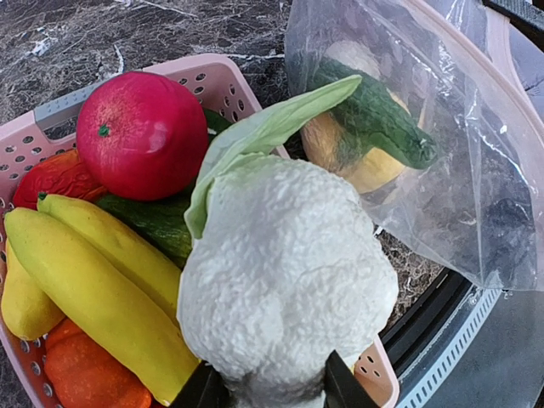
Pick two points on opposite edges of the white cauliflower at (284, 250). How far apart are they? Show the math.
Physical size ≈ 5.6 cm
Endpoints: (183, 270), (373, 234)
Size in pixels = √((373 − 183)² + (270 − 234)²) = 193 px
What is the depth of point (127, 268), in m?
0.135
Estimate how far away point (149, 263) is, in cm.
14.5
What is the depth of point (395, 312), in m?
0.280
